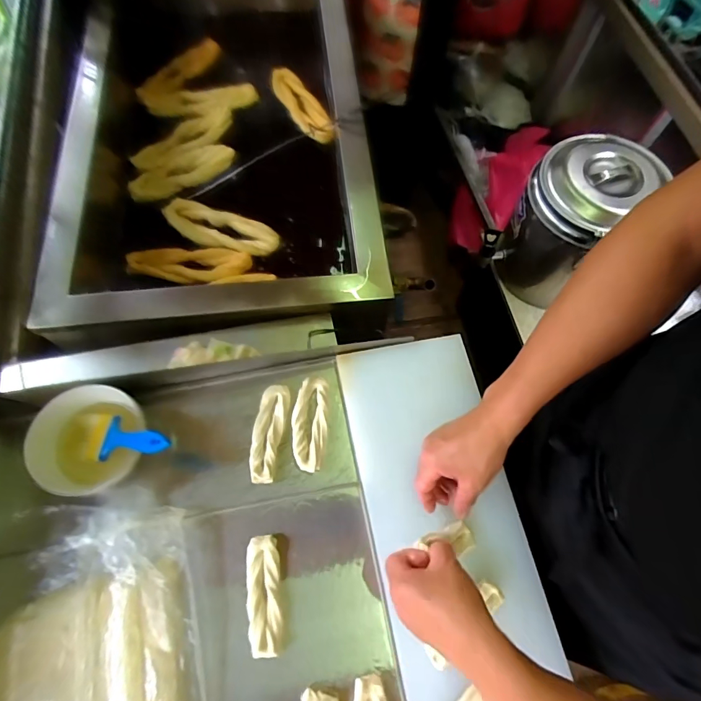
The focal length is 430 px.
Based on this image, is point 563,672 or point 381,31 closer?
point 563,672

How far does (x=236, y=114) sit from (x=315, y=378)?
0.760 meters

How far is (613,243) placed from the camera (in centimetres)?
36.6

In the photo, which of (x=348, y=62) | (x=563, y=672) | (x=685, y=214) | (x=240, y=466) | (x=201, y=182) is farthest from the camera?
(x=348, y=62)

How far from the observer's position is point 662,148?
1080 mm

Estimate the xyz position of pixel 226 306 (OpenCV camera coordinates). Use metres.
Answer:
(-0.193, -0.069, 0.663)

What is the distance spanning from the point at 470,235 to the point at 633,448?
1215mm

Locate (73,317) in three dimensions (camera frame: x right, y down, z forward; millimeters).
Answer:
(-414, -49, 638)

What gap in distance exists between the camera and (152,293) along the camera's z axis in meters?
0.657

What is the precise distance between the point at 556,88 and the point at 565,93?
0.175 feet

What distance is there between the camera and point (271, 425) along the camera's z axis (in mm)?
567

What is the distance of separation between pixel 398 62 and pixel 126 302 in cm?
96.6

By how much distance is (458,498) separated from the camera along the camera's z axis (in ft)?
1.545

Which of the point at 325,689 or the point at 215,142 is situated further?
the point at 215,142

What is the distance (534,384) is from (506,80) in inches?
62.32

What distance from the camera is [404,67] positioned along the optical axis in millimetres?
1150

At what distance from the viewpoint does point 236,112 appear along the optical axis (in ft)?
3.310

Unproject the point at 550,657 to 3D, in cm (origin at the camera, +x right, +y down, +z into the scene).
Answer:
(21.1, 32.5, 45.1)

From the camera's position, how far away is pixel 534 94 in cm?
161.8

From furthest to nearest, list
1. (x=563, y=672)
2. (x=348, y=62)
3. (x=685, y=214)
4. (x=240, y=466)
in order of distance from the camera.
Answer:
(x=348, y=62)
(x=240, y=466)
(x=563, y=672)
(x=685, y=214)

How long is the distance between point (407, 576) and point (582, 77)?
1635 millimetres

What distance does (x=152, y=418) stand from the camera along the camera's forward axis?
62.5 cm

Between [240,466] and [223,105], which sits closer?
[240,466]
